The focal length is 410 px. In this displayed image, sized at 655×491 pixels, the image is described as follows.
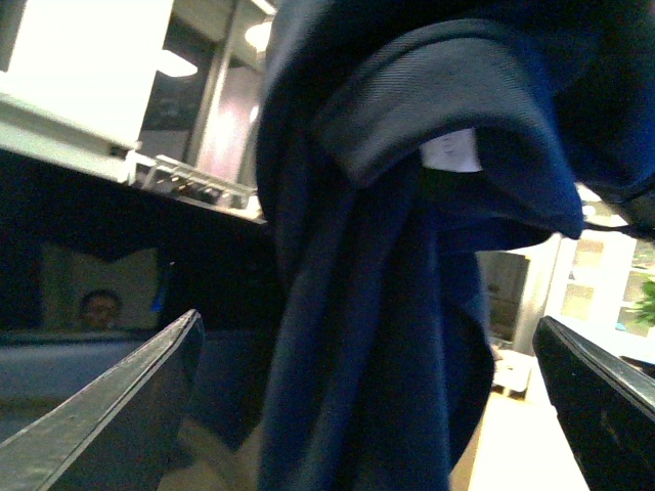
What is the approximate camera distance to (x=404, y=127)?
10.6cm

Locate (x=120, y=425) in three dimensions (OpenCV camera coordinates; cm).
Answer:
(-3.4, 2.9, 6.7)

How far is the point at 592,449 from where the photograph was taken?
79 mm

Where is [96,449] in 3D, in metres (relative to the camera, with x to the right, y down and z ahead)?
(-0.035, 0.030, 0.061)

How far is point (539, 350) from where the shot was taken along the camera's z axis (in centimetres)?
9.7

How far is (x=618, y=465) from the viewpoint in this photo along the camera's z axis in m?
0.073

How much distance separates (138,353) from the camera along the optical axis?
0.080m

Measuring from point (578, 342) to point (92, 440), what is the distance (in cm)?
9.1

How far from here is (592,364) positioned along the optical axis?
0.078 m

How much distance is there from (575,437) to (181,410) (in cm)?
8.4

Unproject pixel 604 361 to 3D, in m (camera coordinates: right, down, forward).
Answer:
(0.053, 0.021, 0.078)

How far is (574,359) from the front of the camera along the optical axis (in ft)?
0.271

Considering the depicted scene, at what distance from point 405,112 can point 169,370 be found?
0.274ft

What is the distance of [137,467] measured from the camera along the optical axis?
0.239 feet

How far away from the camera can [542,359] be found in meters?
0.095
